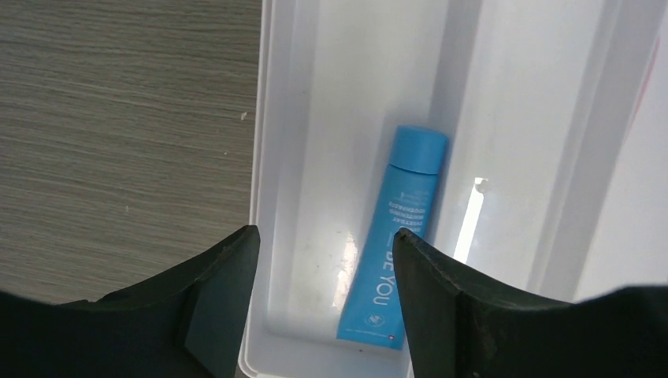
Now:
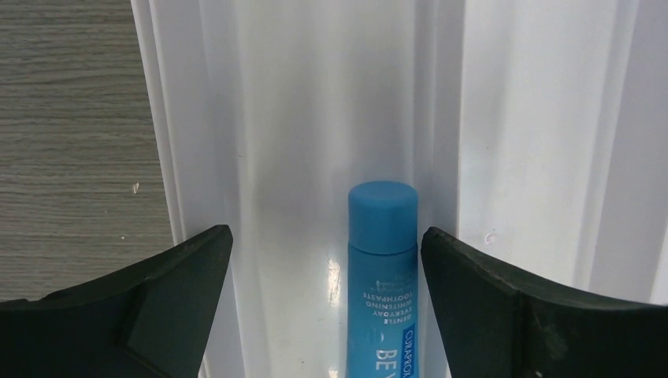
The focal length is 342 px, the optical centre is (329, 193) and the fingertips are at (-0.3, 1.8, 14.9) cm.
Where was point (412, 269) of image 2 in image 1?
[429, 191]
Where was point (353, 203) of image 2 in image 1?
[399, 132]
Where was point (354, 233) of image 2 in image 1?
[393, 153]
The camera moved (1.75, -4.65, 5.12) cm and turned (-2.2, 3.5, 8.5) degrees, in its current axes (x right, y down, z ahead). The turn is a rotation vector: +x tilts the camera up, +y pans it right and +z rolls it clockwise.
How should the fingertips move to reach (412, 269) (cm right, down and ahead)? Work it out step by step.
Same point in image 1: (429, 191)
Lens distortion: small
With the camera's turn undone = (429, 191) rotated by (2.2, -3.5, -8.5) degrees = (405, 165)
Parallax in y = 165 - 269 = -104 px
Pixels from centre = 165 - 193 = -28 px
Depth = (focal length · move down - pixels from centre · move ahead) / parallax = (342 · (-4.65) - (-28) · 5.12) / (-104) = (-1590.3 - (-143.36)) / (-104) = -1446.94 / (-104) = 13.9 cm
Right of the camera = (x - centre x) · depth / focal length = (412 - 329) · 13.9 / 342 = 3.4 cm
Down from the camera = (y - centre y) · depth / focal length = (269 - 193) · 13.9 / 342 = 3.1 cm
From the fingertips = (right, down, depth) - fingertips = (3.4, 3.1, 13.9) - (-0.3, 1.8, 14.9) = (3.7, 1.3, -1.0) cm
Between the fingers? maybe
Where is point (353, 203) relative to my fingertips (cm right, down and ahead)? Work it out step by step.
Same point in image 1: (399, 132)
Lens distortion: small
With the camera's turn undone = (399, 132) rotated by (2.2, -3.5, -8.5) degrees = (367, 111)
Parallax in y = 111 - 203 = -92 px
Pixels from centre = 111 - 193 = -82 px
Depth = (focal length · move down - pixels from centre · move ahead) / parallax = (342 · (-4.65) - (-82) · 5.12) / (-92) = (-1590.3 - (-419.84)) / (-92) = -1170.46 / (-92) = 12.7 cm
Right of the camera = (x - centre x) · depth / focal length = (353 - 329) · 12.7 / 342 = 0.9 cm
Down from the camera = (y - centre y) · depth / focal length = (203 - 193) · 12.7 / 342 = 0.4 cm
From the fingertips = (right, down, depth) - fingertips = (0.9, 0.4, 12.7) - (-0.3, 1.8, 14.9) = (1.2, -1.4, -2.2) cm
Between the fingers? no
